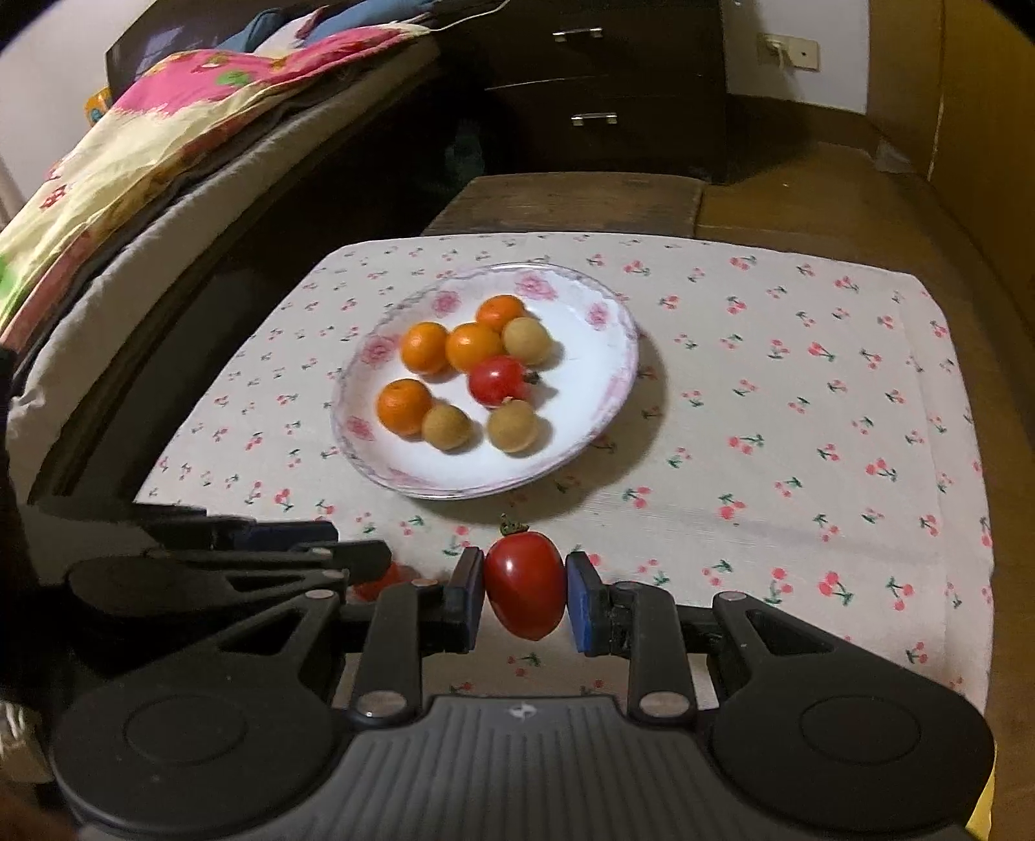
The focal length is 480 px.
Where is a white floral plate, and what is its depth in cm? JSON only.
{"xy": [587, 383], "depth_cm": 27.9}
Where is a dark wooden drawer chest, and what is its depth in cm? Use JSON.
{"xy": [583, 83], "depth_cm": 76.8}
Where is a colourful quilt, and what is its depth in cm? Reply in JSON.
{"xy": [195, 98], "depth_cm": 49.4}
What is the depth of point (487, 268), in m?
0.330
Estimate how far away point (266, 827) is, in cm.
3.2
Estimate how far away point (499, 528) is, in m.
0.251
